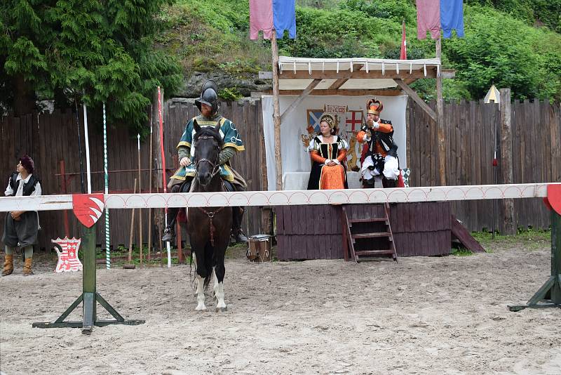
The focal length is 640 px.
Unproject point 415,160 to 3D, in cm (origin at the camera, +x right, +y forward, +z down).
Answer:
(240, 1143, -48)

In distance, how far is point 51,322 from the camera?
20.5 feet

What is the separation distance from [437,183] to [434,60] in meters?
2.31

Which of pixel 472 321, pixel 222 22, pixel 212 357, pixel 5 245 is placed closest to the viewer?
pixel 212 357

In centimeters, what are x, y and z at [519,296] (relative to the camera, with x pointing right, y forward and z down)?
(259, 697, 118)

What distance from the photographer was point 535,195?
634 centimetres

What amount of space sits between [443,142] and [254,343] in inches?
240

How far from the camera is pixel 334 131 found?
33.9 feet

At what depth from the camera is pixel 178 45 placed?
16391 millimetres

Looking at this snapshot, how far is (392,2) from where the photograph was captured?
2289cm

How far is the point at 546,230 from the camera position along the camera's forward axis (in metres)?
12.1

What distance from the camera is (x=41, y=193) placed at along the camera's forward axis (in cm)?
972

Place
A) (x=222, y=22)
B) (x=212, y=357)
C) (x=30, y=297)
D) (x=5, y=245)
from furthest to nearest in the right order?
1. (x=222, y=22)
2. (x=5, y=245)
3. (x=30, y=297)
4. (x=212, y=357)

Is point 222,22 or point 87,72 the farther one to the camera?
point 222,22

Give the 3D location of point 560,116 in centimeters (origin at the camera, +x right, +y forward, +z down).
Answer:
(525, 1204, -133)

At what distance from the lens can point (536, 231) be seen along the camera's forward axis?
39.3ft

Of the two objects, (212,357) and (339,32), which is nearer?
(212,357)

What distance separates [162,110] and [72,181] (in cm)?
205

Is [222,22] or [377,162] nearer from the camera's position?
[377,162]

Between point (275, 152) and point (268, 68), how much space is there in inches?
237

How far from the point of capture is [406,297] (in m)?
7.17

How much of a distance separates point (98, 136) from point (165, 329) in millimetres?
5654

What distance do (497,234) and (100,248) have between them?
7.02 m
